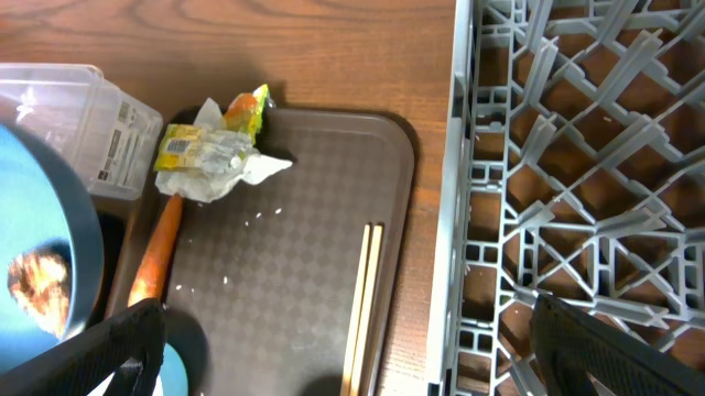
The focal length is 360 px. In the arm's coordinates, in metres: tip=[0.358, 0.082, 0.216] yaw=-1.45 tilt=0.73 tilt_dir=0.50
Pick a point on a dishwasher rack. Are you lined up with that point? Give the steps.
Dishwasher rack: pixel (522, 26)
Going straight down, the gripper lands at: (433, 296)
Offset right in the image ≈ 0.089 m
Offset up in the image ≈ 0.227 m
Image right, in the arm's axes = (cos(yaw), sin(yaw)) = (cos(-1.45), sin(-1.45)) = (0.121, -0.993)
Image up, in the arm's axes = (-sin(yaw), cos(yaw)) = (0.993, 0.121)
Move = offset right × image right + offset up × image up = 0.089 × (0.121, -0.993) + 0.227 × (0.993, 0.121) = (0.236, -0.061) m
Target = tip + move = (0.358, 0.082) + (0.236, -0.061) = (0.594, 0.021) m
Length of the move = √(0.236² + (-0.061)²) = 0.244 m
Lined up (within 0.02 m)? 0.244 ≥ 0.02, so no
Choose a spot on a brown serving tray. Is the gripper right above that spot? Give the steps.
Brown serving tray: pixel (260, 287)
Going straight down, the gripper lands at: (433, 296)
Offset right in the image ≈ -0.166 m
Offset up in the image ≈ 0.005 m
Image right, in the arm's axes = (cos(yaw), sin(yaw)) = (cos(-1.45), sin(-1.45)) = (0.121, -0.993)
Image up, in the arm's axes = (-sin(yaw), cos(yaw)) = (0.993, 0.121)
Move = offset right × image right + offset up × image up = -0.166 × (0.121, -0.993) + 0.005 × (0.993, 0.121) = (-0.015, 0.165) m
Target = tip + move = (0.358, 0.082) + (-0.015, 0.165) = (0.343, 0.247) m
Length of the move = √((-0.015)² + 0.165²) = 0.166 m
Lined up (within 0.02 m)? 0.166 ≥ 0.02, so no
